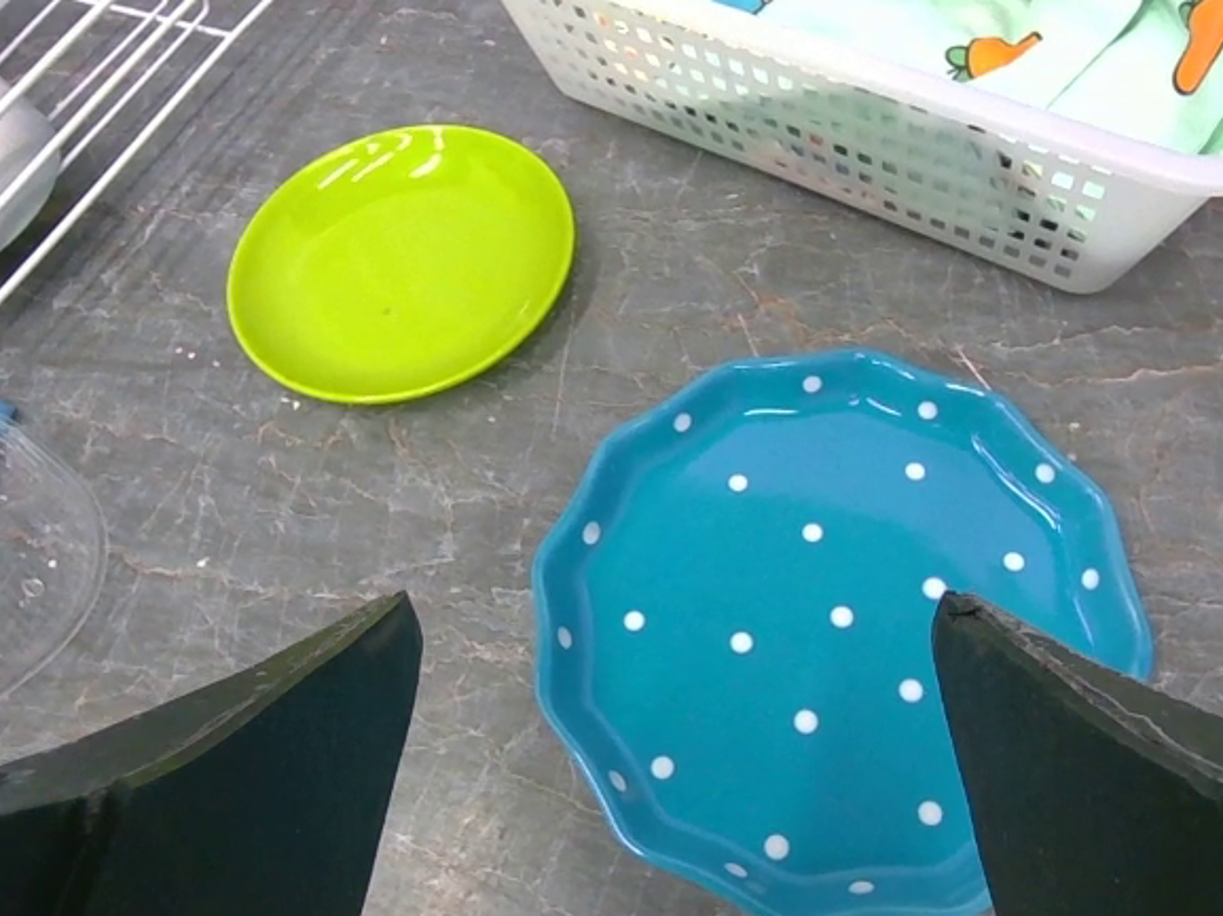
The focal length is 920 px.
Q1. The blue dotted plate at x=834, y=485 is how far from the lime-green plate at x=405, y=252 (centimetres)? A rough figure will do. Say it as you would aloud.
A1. twenty-two centimetres

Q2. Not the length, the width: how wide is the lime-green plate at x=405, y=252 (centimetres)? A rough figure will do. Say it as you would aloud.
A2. fifteen centimetres

